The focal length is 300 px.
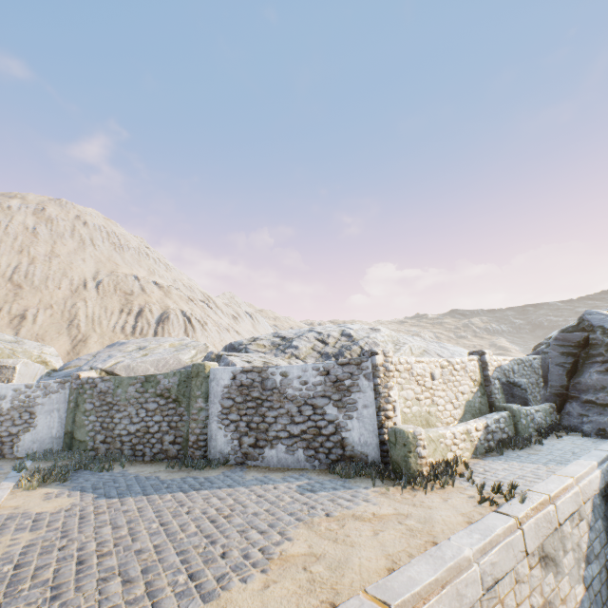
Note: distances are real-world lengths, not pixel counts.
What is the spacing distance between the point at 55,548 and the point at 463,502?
23.8ft

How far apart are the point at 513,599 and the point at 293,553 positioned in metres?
3.26

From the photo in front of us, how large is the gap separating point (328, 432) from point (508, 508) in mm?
4445

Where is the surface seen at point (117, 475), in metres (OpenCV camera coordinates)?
(-5.54, 5.09, 9.02)

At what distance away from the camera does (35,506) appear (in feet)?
22.5

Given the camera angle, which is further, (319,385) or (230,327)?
(230,327)

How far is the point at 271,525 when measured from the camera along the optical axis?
5387 millimetres

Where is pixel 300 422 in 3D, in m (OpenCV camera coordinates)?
(-0.10, 3.50, 9.00)

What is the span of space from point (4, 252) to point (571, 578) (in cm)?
6685

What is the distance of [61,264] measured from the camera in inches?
2004

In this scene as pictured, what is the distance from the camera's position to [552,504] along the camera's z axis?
5637mm

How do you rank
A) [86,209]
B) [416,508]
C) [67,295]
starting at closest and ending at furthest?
1. [416,508]
2. [67,295]
3. [86,209]

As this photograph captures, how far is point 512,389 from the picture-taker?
12.6 metres

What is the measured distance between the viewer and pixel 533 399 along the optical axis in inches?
548

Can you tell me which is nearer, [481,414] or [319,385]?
[319,385]

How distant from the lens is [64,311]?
133 ft

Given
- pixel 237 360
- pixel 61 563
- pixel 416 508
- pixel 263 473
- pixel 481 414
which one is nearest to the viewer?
pixel 61 563

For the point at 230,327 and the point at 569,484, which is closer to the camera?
the point at 569,484

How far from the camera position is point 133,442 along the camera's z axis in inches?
432

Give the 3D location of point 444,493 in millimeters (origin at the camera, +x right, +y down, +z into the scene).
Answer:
(2947, 3987, 6395)

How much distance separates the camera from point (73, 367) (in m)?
18.1

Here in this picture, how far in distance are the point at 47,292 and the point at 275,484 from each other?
50878mm

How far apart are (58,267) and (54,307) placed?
13071mm
